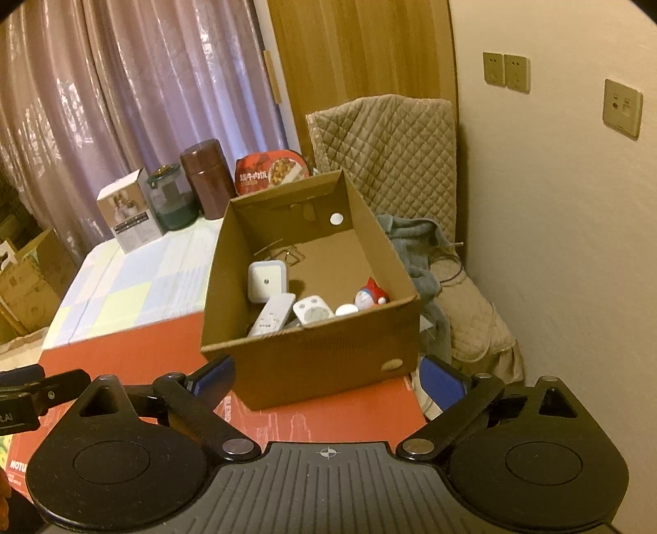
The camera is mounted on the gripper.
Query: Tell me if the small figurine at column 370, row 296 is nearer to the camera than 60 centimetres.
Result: yes
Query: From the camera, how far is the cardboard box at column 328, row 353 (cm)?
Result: 29.3 centimetres
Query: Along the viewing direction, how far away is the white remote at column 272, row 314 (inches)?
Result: 16.0 inches
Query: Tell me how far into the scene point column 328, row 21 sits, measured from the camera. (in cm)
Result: 56.4 centimetres
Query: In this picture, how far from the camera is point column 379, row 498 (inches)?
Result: 1.7 inches
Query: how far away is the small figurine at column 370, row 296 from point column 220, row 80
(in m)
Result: 1.416 metres
